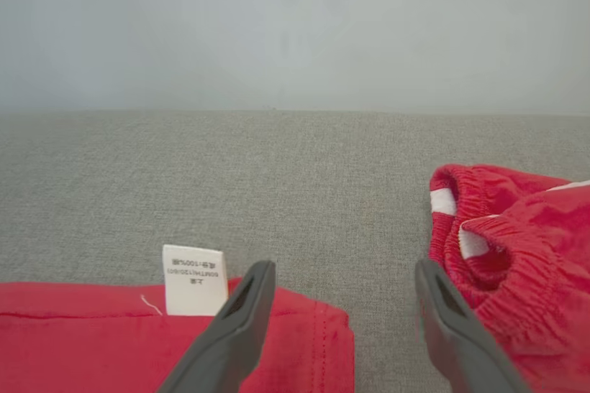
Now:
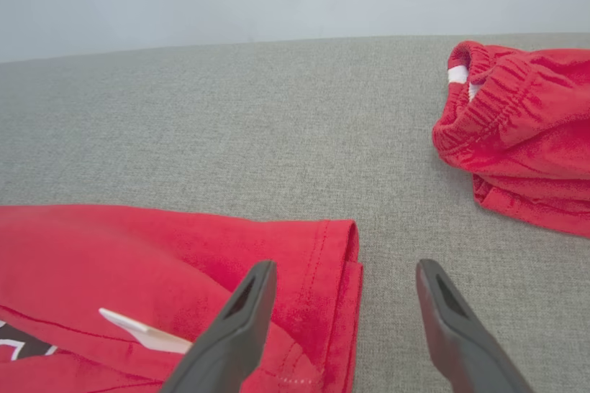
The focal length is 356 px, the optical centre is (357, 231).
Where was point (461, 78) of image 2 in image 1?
[448, 207]
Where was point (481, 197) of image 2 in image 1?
hidden
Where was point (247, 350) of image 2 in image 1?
on the gripper
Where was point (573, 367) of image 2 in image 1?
out of view
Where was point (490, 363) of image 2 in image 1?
on the gripper
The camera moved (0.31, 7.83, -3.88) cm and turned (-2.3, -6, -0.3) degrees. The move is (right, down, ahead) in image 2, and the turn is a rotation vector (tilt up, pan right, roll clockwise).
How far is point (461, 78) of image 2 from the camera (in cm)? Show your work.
Match in image 1: (448, 207)
Lens distortion: small
Corrected for the turn = (448, 207) rotated by (2.3, 6, 0.3) degrees = (490, 192)
Shift in y = 192 - 78 = 114 px
Pixels from centre = 192 - 231 = -39 px
Depth = (focal length · move down - pixels from centre · move ahead) / shift = (356 · 7.83 - (-39) · (-3.88)) / 114 = (2787.48 - 151.32) / 114 = 2636.16 / 114 = 23.1 cm
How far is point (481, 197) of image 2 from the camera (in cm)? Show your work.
Match in image 1: hidden, so can't triangulate
Depth by eye ≈ 19.4 cm
